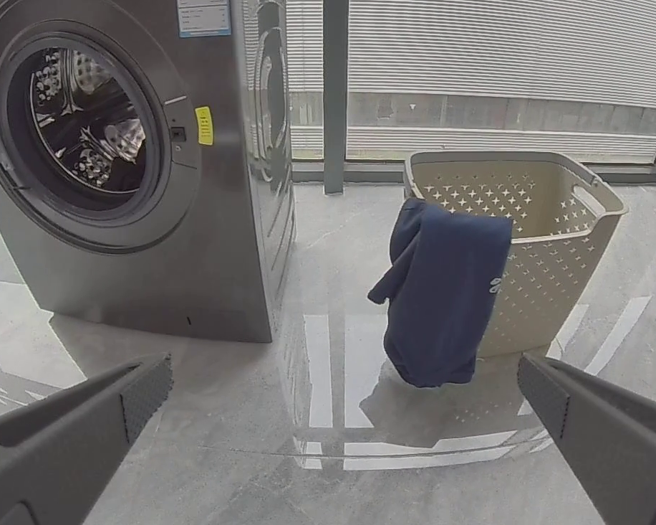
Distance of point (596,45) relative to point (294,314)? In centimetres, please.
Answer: 138.6
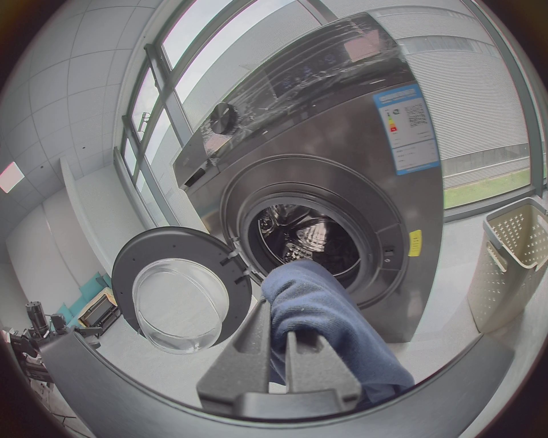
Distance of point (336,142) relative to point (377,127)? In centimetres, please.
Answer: 5.9
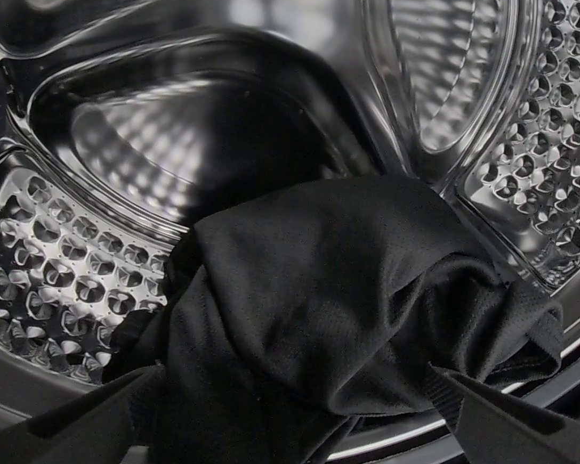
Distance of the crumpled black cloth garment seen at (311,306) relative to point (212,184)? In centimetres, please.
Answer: 18.4
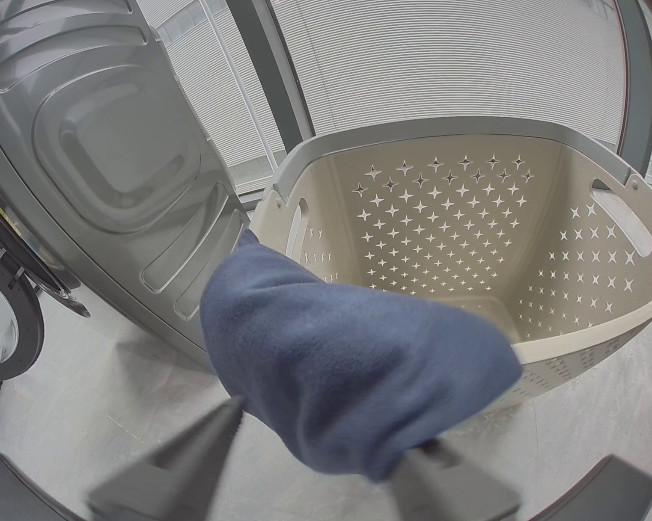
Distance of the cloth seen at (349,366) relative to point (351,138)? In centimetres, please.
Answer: 25.6
